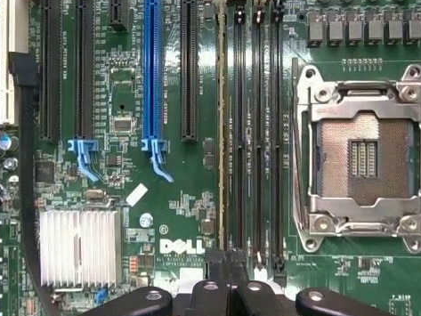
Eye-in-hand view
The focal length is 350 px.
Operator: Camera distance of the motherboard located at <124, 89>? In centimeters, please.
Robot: It's about 20.2 centimeters away.
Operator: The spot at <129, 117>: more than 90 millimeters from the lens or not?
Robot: Yes.
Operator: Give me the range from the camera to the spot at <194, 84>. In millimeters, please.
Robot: It's roughly 197 millimeters from the lens.
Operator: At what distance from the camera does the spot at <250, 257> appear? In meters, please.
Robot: It's 0.194 meters away.
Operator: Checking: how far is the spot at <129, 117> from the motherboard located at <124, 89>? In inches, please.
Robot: I get 0.7 inches.
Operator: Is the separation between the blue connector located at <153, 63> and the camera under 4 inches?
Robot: No.
